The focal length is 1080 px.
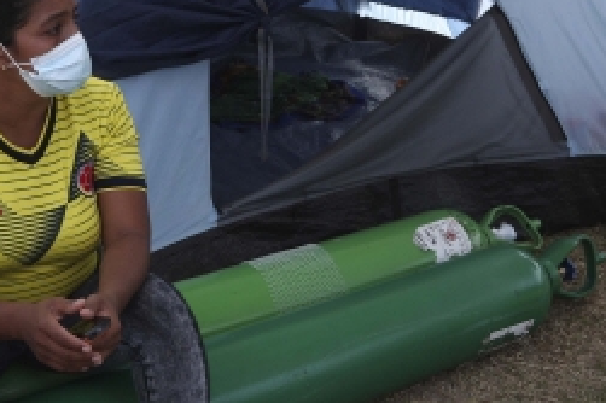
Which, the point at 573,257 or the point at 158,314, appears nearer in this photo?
the point at 158,314

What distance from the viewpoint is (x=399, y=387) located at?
3027mm

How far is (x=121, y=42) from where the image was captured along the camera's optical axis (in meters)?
3.20

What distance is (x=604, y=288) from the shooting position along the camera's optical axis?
12.2ft

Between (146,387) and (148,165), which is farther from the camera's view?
(148,165)

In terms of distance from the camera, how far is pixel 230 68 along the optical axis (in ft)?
15.4

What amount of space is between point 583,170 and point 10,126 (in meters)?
2.45

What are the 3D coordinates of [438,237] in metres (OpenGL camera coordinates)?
(0.42, -0.11, -3.36)

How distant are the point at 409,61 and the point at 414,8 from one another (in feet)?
1.08

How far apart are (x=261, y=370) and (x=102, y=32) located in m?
1.14

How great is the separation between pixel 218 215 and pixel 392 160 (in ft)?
2.32

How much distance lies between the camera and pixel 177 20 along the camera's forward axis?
3259 millimetres

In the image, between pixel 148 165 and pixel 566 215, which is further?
pixel 566 215

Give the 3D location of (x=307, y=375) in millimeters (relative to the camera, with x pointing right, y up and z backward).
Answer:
(13, -442, -2782)

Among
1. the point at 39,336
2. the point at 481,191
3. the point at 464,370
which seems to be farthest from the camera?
the point at 481,191

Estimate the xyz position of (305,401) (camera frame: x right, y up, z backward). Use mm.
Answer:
(7, -509, -2786)

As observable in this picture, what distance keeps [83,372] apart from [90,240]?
0.30 metres

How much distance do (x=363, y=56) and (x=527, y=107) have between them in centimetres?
136

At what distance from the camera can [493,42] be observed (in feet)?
13.0

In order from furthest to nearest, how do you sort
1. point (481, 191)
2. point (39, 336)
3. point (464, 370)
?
1. point (481, 191)
2. point (464, 370)
3. point (39, 336)

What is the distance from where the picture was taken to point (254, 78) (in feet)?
15.4

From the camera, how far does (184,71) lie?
3.38 meters

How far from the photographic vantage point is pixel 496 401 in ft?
10.1
